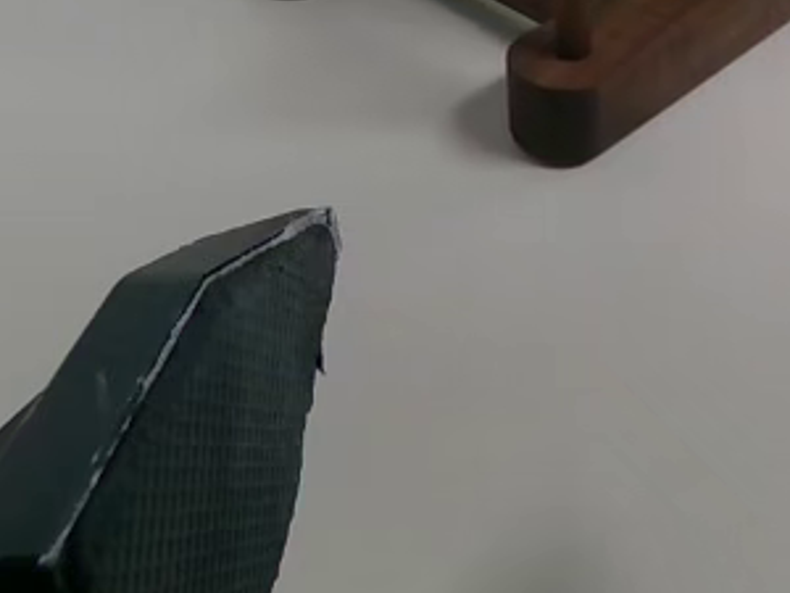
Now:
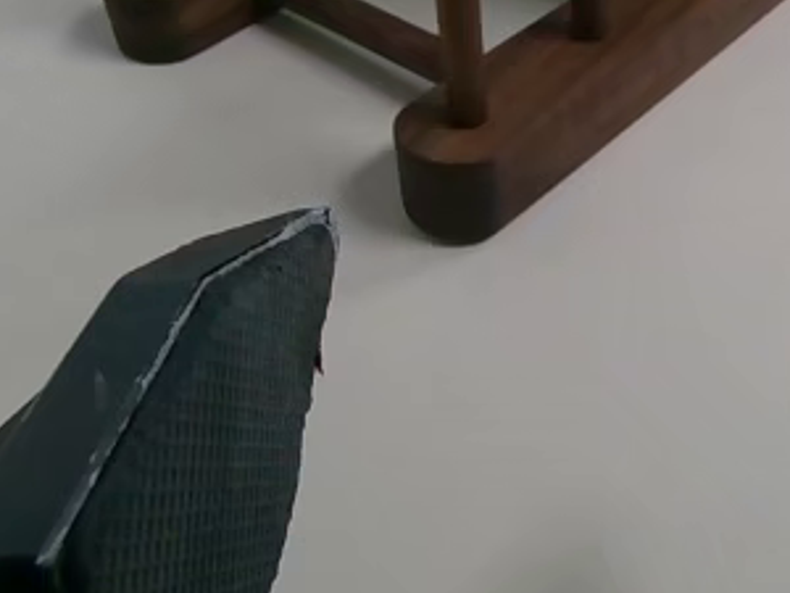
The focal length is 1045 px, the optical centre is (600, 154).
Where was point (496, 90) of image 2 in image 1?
[601, 28]
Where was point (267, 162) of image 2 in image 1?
[387, 87]
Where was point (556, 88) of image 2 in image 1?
[655, 29]
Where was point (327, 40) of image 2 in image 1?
out of view
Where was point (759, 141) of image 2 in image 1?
out of view
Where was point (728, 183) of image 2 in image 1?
out of view
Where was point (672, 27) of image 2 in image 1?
out of view
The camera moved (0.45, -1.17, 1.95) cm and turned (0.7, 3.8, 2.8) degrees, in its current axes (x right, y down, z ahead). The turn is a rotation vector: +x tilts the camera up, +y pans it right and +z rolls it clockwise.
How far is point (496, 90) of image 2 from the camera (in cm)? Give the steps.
Same point in image 1: (601, 28)
Lens distortion: small
Without the rotation = (601, 28) rotated by (-0.7, -3.8, -2.8) degrees = (526, 42)
Shift in y = 42 - 90 = -48 px
Pixels from centre = 42 - 154 = -112 px
Depth = (focal length · move down - pixels from centre · move ahead) / shift = (1045 · (-1.17) - (-112) · 1.95) / (-48) = (-1222.65 - (-218.4)) / (-48) = -1004.25 / (-48) = 20.9 cm
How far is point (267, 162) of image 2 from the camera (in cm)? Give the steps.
Same point in image 1: (387, 87)
Lens distortion: small
Without the rotation = (387, 87) rotated by (-0.7, -3.8, -2.8) degrees = (311, 111)
Shift in y = 111 - 162 = -51 px
Pixels from centre = 111 - 154 = -43 px
Depth = (focal length · move down - pixels from centre · move ahead) / shift = (1045 · (-1.17) - (-43) · 1.95) / (-51) = (-1222.65 - (-83.85)) / (-51) = -1138.8 / (-51) = 22.3 cm
